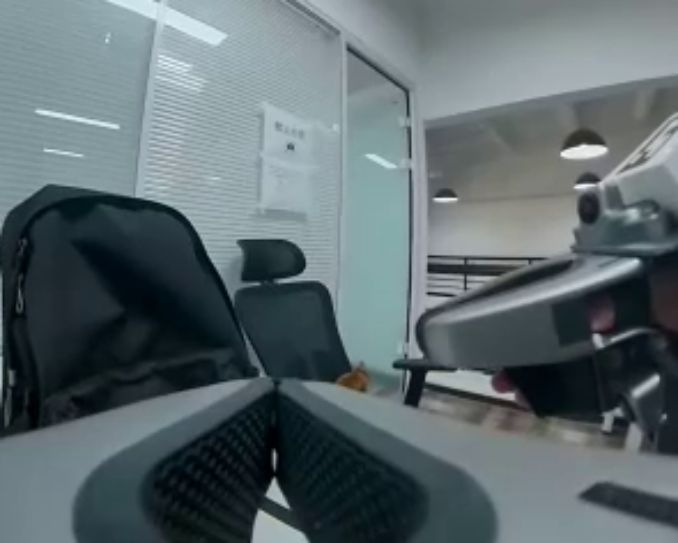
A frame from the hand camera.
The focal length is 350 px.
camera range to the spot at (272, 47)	1.38 metres
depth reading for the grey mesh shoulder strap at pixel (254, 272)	no grey mesh shoulder strap in view
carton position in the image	carton not visible
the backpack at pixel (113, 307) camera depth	0.33 metres
